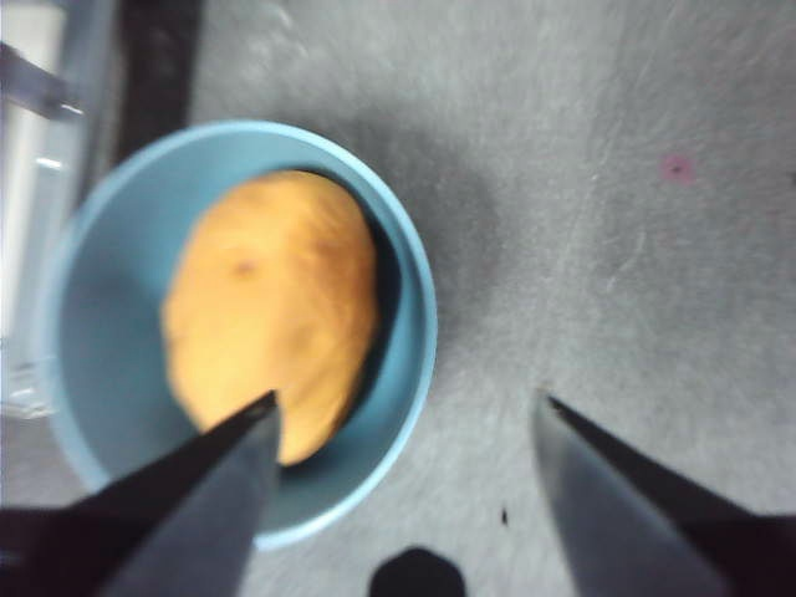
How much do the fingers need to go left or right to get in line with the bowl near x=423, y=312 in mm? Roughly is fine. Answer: 5 millimeters right
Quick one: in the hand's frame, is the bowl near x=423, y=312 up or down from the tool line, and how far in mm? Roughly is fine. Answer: 9 millimeters up
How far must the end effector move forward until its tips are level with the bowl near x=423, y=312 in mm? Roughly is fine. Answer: 35 millimeters
